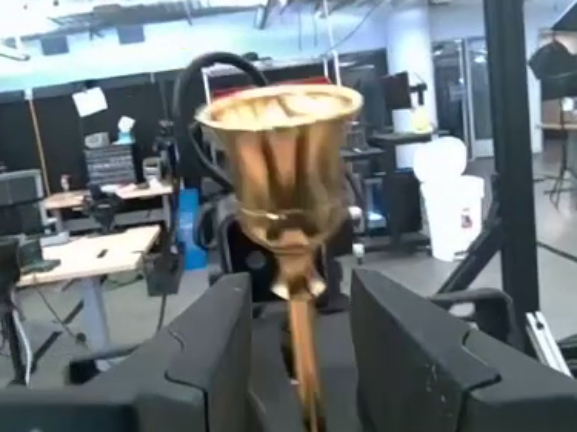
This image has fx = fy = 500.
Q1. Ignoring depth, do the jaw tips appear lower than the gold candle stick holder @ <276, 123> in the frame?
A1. yes

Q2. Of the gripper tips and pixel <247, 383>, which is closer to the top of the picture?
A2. the gripper tips

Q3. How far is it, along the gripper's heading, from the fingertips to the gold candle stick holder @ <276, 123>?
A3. 0.8 centimeters

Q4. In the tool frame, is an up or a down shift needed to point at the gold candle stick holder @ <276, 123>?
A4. up

